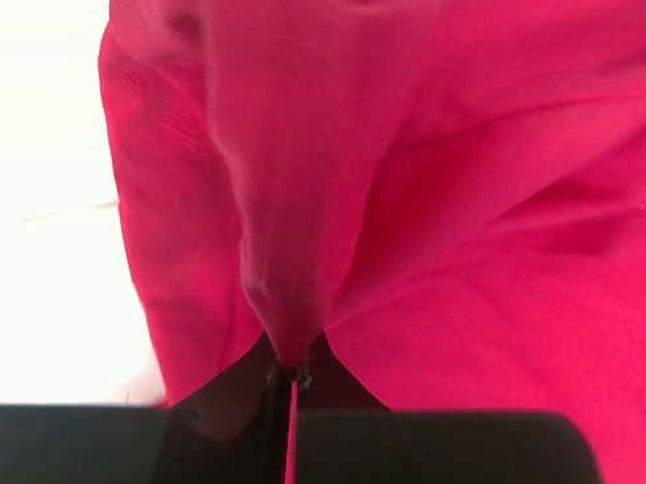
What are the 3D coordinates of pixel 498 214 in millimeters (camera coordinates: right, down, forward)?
(58, -9, 171)

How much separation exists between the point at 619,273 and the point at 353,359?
10.9 cm

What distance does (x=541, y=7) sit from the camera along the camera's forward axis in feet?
0.500

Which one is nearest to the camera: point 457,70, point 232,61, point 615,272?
point 232,61

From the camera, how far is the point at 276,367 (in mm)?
98

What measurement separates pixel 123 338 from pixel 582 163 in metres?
0.169

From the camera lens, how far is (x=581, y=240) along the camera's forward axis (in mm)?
189

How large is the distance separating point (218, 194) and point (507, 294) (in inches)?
4.56

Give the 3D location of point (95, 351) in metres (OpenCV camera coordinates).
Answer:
(-0.081, 0.039, 0.180)

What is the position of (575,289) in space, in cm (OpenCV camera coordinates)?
(9.9, 1.9, 20.0)

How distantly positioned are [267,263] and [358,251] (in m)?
0.035

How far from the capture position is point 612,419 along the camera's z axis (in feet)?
0.765

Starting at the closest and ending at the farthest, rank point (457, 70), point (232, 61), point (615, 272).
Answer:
point (232, 61) → point (457, 70) → point (615, 272)

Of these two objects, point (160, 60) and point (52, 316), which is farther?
point (52, 316)

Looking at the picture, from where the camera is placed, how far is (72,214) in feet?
0.529

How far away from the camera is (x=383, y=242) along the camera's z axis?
0.165 m

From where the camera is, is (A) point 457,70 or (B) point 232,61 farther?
(A) point 457,70

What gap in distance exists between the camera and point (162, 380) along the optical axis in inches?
7.42

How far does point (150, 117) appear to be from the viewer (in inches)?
5.68

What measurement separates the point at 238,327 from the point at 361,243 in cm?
5.0

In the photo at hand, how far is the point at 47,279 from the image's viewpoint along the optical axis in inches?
6.59

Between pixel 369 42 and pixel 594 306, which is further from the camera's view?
pixel 594 306

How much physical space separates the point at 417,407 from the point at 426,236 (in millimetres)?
78
